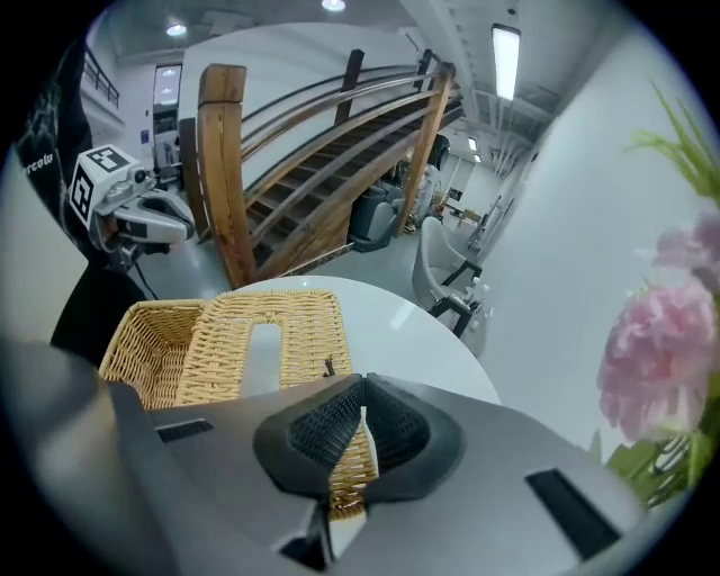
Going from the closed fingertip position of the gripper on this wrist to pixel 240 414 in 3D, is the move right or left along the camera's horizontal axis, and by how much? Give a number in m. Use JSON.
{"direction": "left", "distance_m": 0.039}

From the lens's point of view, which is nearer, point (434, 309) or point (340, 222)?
point (434, 309)

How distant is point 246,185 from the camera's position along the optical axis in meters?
1.605

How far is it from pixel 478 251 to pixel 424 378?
3.689 m

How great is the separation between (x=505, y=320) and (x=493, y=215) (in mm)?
3066

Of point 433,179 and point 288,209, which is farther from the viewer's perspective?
point 433,179

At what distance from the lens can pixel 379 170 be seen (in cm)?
150.2

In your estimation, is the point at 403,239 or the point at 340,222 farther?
the point at 403,239

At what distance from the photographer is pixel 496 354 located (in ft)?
1.883

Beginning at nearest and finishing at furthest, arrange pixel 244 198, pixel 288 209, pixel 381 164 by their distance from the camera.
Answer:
pixel 244 198 → pixel 288 209 → pixel 381 164

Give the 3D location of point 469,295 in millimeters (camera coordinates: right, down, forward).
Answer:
(544, 23, 809)

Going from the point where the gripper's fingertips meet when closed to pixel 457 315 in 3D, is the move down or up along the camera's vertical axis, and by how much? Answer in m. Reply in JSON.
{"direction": "down", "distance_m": 0.044}

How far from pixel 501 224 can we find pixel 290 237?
293.1 centimetres

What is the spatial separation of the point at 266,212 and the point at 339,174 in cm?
72.4

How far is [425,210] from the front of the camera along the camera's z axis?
2879 millimetres

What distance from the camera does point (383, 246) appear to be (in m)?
2.169

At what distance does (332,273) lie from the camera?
5.253ft

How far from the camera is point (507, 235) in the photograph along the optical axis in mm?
1386

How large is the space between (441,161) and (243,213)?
378.7 cm

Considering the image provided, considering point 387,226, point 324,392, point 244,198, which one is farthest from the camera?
point 387,226

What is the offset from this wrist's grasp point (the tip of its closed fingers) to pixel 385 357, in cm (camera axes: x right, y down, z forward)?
(3.7, 4.6, 13.7)

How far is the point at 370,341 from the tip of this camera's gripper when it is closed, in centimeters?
15.6

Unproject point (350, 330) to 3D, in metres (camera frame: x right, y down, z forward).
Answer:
(-0.023, 0.063, 0.268)

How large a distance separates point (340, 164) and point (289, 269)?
86.5cm

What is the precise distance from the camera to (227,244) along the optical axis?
65.5 centimetres

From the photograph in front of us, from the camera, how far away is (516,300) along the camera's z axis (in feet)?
2.155

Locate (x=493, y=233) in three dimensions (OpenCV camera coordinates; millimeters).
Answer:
(2254, -1015, 2511)
